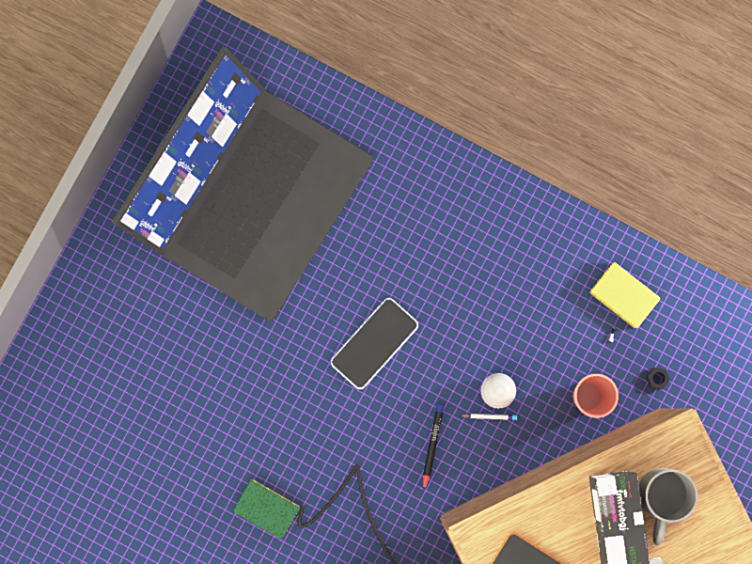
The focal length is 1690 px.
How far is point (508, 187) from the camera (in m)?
2.793
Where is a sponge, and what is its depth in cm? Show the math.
Pixel: (624, 295)
Edge pixels: (600, 276), (647, 313)
Size in the image = √((647 - 600)² + (313 - 276)²) = 60 px
True size ≈ 9.6 cm
Depth = focal length × true size / size in the image = 1690 × 9.6 / 60 = 270.4 cm
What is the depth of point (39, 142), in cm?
369.5
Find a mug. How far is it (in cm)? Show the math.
Pixel: (666, 498)
Edge pixels: (644, 511), (697, 493)
Size in the image = √((697 - 644)² + (511 - 493)²) = 56 px
True size ≈ 8.3 cm
Depth = focal length × true size / size in the image = 1690 × 8.3 / 56 = 250.5 cm
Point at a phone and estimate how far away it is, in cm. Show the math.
Pixel: (374, 343)
Edge pixels: (344, 376), (404, 310)
Size in the image = √((404 - 344)² + (376 - 310)²) = 89 px
True size ≈ 14.5 cm
Depth = focal length × true size / size in the image = 1690 × 14.5 / 89 = 275.3 cm
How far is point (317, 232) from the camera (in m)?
2.775
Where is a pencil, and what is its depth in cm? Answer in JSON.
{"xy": [491, 416], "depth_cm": 275.8}
